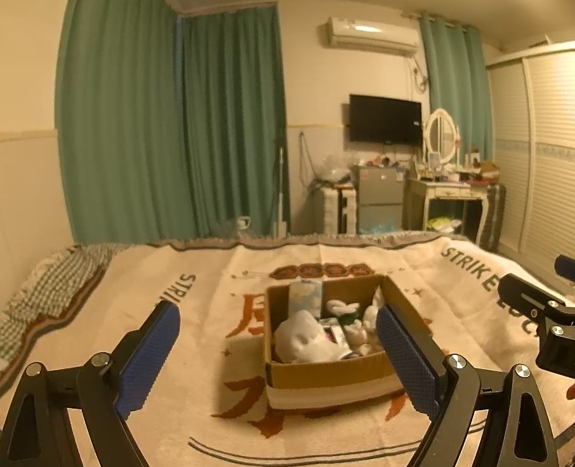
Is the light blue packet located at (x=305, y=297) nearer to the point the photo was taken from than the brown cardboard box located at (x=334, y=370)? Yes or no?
No.
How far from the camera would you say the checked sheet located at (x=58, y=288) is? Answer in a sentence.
Measured from the camera, the checked sheet located at (x=58, y=288) is 54.6 centimetres away.
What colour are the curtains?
The curtains are teal green.
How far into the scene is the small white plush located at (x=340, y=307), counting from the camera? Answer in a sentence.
Along the camera's viewing axis, the small white plush located at (x=340, y=307) is 43.7 centimetres out.
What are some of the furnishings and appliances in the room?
Bed, curtains, television, air conditioner, small fridge, dressing table, mirror, wardrobe
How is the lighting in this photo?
The room is lit with a warm, yellowish light that is fairly dim.
